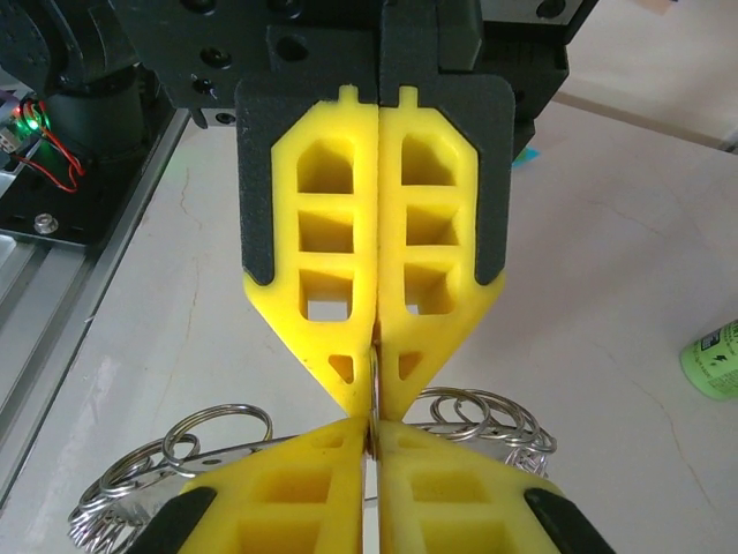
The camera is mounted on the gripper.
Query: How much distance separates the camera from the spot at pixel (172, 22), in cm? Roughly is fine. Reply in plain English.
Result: The depth of the spot at pixel (172, 22) is 9 centimeters.
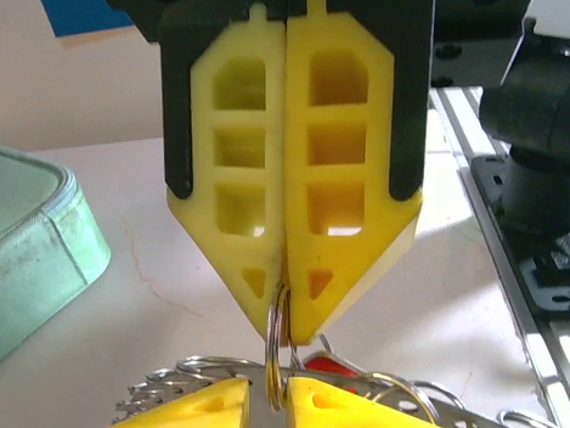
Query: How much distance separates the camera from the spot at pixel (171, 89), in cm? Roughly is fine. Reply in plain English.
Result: The depth of the spot at pixel (171, 89) is 9 centimeters.
